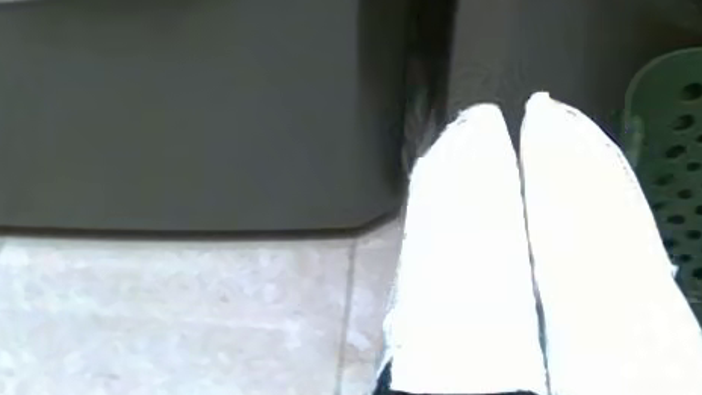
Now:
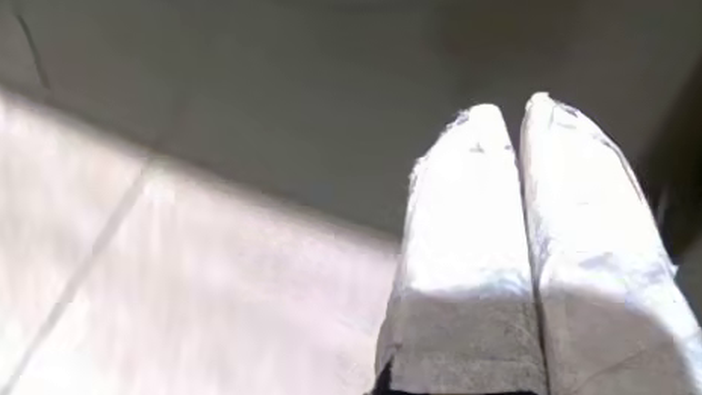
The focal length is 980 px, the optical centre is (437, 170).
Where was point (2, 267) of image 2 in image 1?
out of view
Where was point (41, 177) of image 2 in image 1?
out of view
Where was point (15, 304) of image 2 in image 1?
out of view
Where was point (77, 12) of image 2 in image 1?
out of view
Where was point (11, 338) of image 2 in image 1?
out of view
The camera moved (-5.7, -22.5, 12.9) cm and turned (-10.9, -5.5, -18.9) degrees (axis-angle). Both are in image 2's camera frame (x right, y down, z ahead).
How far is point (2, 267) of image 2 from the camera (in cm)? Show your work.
Same point in image 1: out of view, so can't triangulate
Depth by eye ~ 75.4 cm
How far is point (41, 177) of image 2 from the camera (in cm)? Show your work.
Same point in image 1: out of view, so can't triangulate
Depth by eye ~ 79.4 cm
